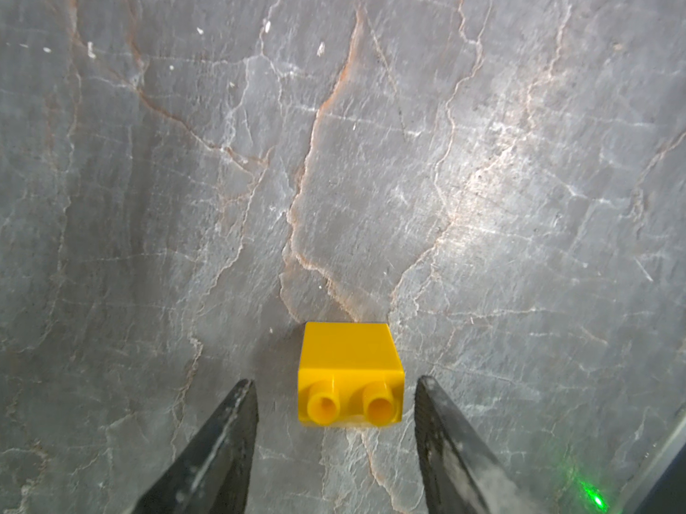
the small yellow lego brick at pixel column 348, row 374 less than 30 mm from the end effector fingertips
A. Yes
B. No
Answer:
A
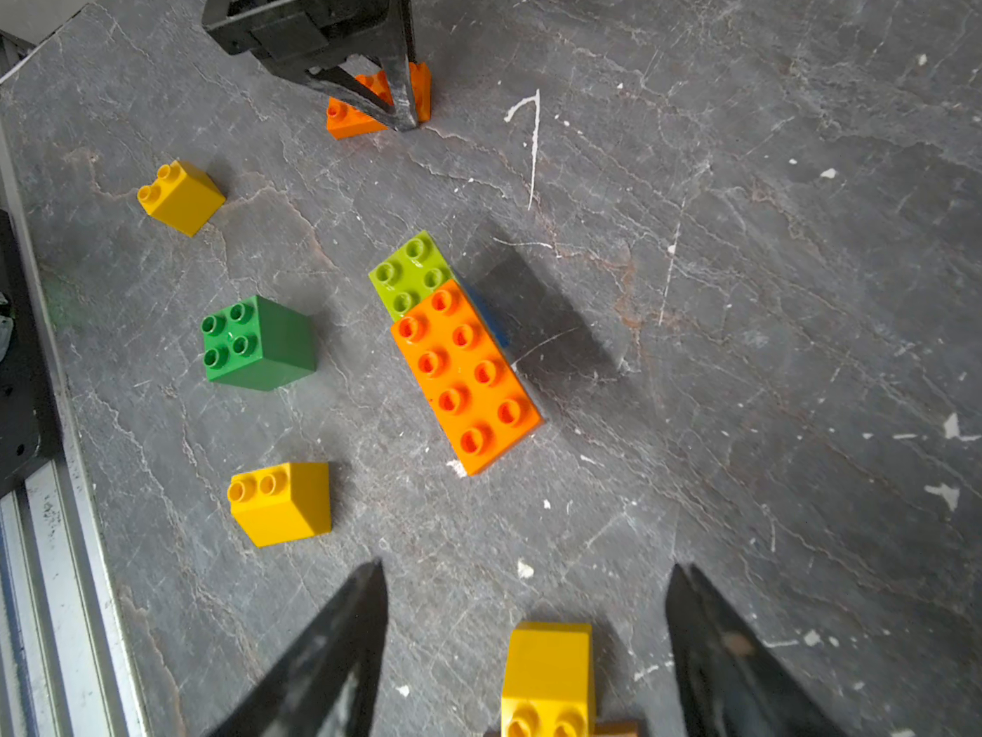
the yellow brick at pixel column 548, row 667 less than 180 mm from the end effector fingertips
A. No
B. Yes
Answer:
B
